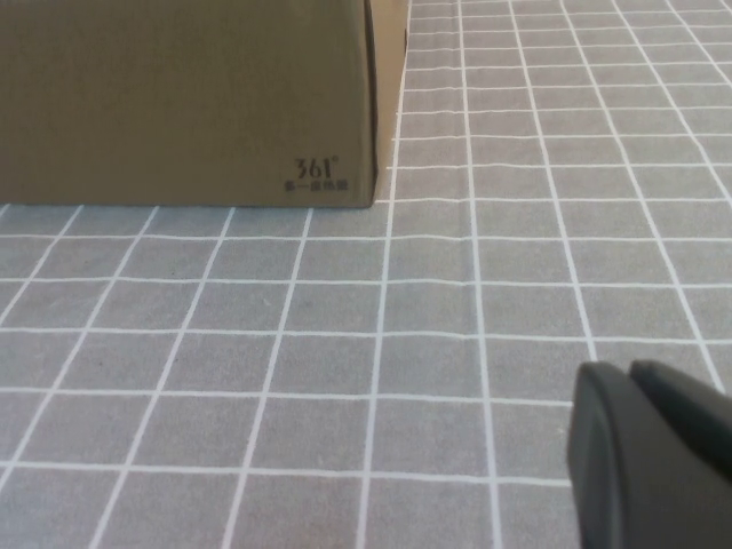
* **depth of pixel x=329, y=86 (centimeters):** 36.1
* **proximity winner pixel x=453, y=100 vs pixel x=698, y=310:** pixel x=698, y=310
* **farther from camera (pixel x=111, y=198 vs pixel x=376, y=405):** pixel x=111, y=198
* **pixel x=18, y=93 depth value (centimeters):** 38.3
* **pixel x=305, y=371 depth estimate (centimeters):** 31.1
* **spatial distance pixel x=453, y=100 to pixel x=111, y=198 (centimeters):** 25.5
